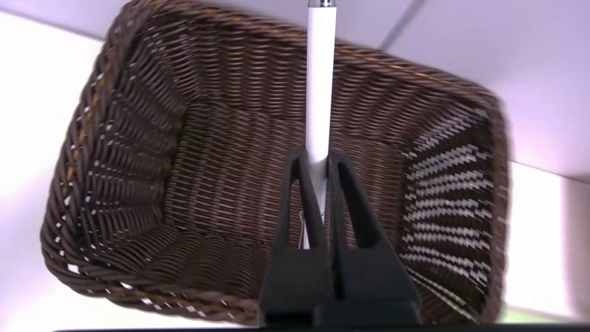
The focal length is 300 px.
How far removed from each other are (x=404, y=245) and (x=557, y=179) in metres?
0.237

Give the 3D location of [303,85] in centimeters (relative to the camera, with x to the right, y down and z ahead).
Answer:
(0.7, -7.1, 25.9)

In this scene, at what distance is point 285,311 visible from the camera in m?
0.067

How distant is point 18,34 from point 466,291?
0.462 meters

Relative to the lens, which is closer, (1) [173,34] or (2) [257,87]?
(1) [173,34]

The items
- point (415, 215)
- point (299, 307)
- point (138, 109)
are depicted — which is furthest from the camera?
point (415, 215)

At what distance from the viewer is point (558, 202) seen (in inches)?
14.08

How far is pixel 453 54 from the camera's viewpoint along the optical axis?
0.214 meters

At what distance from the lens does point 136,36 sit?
20.0cm

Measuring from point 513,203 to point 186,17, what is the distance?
0.392 meters

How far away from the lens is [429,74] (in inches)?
9.09

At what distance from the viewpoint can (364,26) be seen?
207mm

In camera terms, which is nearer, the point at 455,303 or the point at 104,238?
the point at 104,238

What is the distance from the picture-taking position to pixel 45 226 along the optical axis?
0.538ft

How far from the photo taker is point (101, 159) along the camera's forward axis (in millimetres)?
184

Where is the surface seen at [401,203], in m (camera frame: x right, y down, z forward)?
(0.110, 0.037, 0.306)

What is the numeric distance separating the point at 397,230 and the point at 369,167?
0.226 ft

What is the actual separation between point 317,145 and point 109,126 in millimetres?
147

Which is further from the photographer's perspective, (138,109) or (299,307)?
(138,109)

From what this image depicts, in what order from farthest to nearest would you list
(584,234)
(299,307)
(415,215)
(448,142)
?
1. (584,234)
2. (415,215)
3. (448,142)
4. (299,307)

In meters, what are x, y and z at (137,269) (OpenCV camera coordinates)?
(-0.096, 0.062, 0.181)

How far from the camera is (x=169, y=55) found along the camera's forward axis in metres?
0.225

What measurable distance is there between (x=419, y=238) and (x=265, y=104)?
0.194 meters
